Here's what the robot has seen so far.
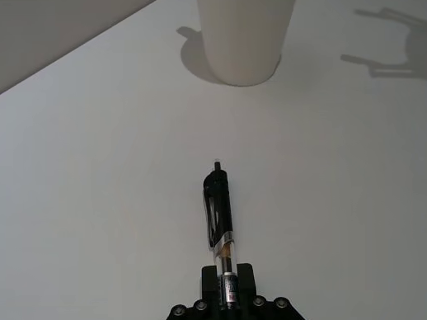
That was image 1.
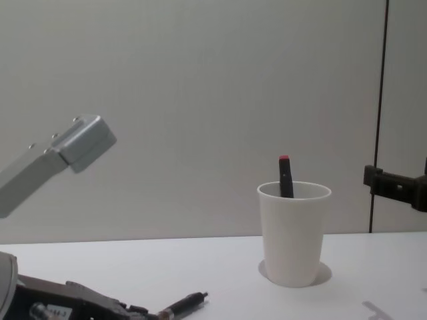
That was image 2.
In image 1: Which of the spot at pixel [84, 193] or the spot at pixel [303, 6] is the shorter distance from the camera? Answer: The spot at pixel [84, 193]
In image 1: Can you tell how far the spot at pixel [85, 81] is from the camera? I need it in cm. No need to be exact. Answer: ~29 cm
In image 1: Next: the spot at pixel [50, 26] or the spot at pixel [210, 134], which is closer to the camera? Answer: The spot at pixel [210, 134]
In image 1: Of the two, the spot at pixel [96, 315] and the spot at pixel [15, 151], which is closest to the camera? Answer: The spot at pixel [96, 315]
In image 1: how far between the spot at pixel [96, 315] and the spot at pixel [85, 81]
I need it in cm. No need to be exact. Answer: ~20 cm
